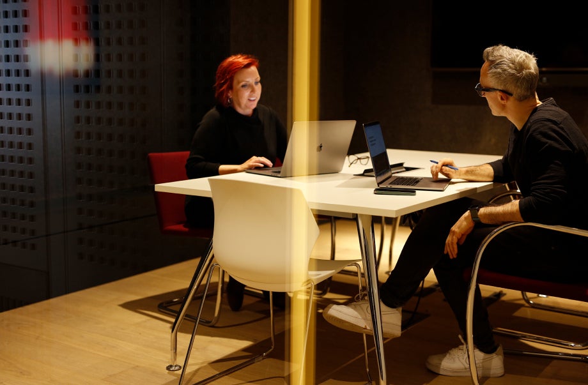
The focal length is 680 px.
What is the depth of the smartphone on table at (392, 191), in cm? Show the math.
Edges: (373, 190), (416, 192)
Real span ≈ 15.2 cm
Apparent span = √((416 - 373)² + (192 - 190)²) = 43 px
Distance from the camera = focal length · real span / apparent span = 680 · 15.2 / 43 = 240.4 cm
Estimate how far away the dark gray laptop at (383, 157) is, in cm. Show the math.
Edges: (362, 125), (444, 191)
Real span ≈ 41.8 cm
Apparent span = √((444 - 362)² + (191 - 125)²) = 105 px
Distance from the camera = focal length · real span / apparent span = 680 · 41.8 / 105 = 270.7 cm
